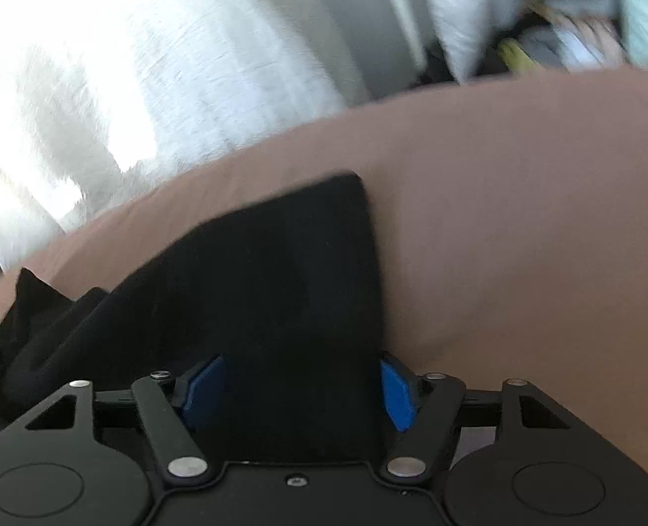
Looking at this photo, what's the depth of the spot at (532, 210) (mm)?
The camera is 201 millimetres from the spot at (532, 210).
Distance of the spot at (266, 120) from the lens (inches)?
Estimated at 19.4 inches.
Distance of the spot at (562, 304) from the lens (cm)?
The camera is 16.1 centimetres from the spot at (562, 304).
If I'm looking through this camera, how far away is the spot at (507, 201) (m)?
About 0.212 metres from the camera.
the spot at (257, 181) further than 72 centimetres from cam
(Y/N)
N
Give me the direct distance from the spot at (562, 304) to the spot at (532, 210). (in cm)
I get 6.6 centimetres.
